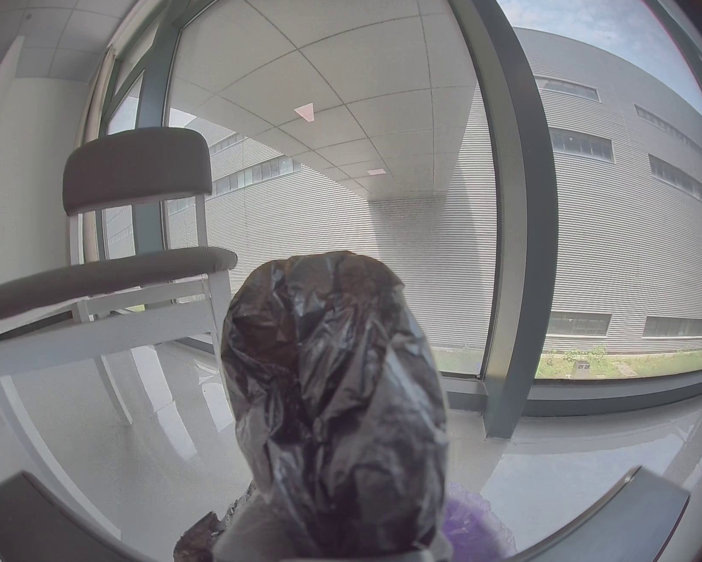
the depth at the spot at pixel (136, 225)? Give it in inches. 31.2 in, roughly.
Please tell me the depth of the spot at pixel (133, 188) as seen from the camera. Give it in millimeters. About 359 mm from the camera.
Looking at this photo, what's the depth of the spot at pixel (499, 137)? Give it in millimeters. 412 mm or so.
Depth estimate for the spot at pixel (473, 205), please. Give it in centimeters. Roughly 51.9 cm from the viewpoint.
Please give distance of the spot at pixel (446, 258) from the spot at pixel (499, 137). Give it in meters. Around 0.321 m.
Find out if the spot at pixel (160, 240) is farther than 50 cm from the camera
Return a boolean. true
